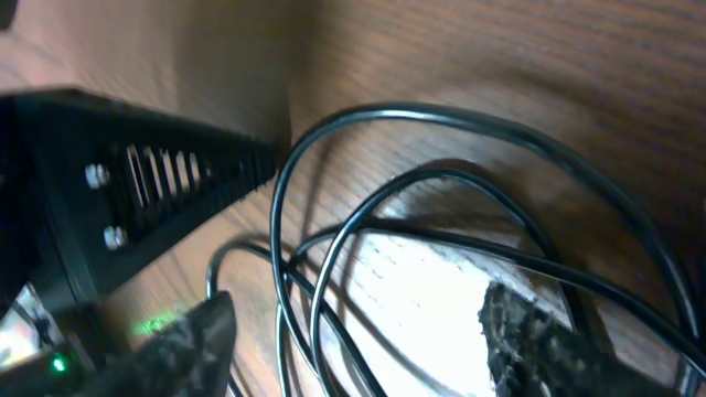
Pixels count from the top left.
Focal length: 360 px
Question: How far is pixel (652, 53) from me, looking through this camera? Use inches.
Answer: 3.2 in

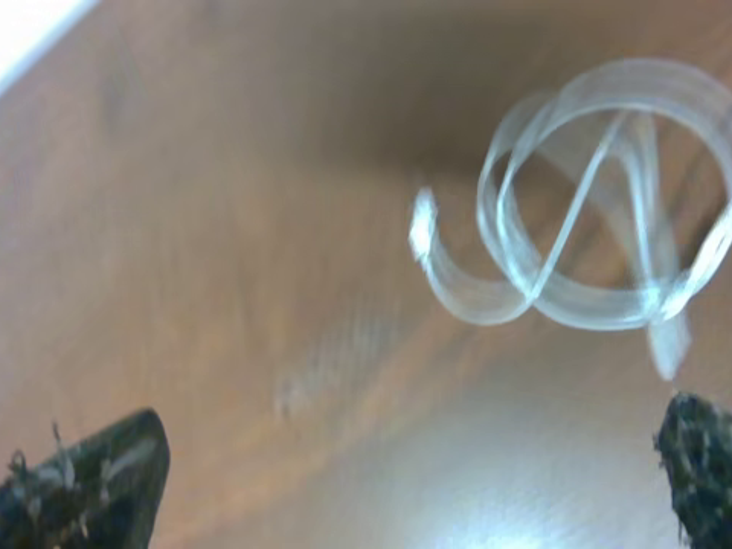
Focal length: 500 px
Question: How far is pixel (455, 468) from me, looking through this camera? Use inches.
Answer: 9.6 in

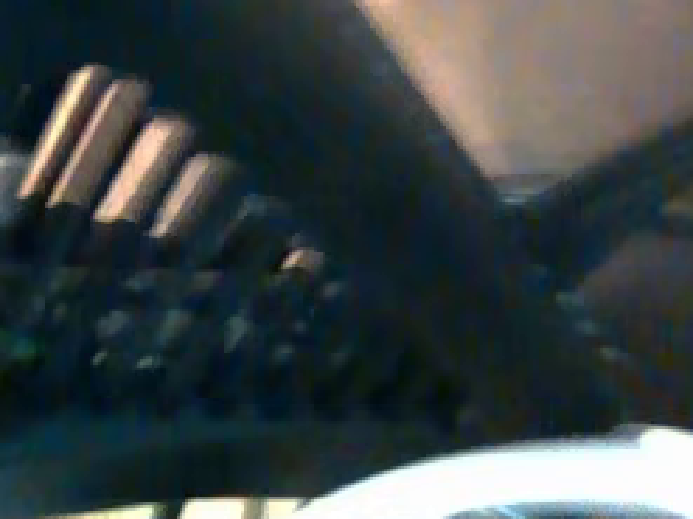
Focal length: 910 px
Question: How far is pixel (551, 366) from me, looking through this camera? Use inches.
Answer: 3.0 in

